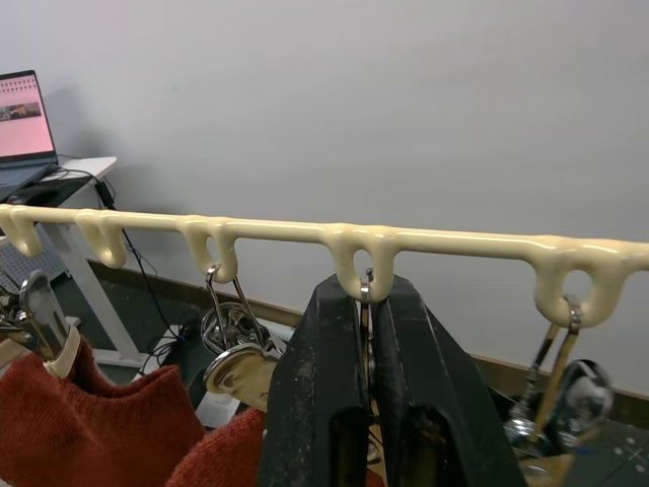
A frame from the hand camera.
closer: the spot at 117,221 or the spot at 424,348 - the spot at 424,348
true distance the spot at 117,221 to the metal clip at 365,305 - 3 inches
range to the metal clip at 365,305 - 3 inches
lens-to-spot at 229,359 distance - 4 inches
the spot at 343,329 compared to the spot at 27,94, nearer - the spot at 343,329
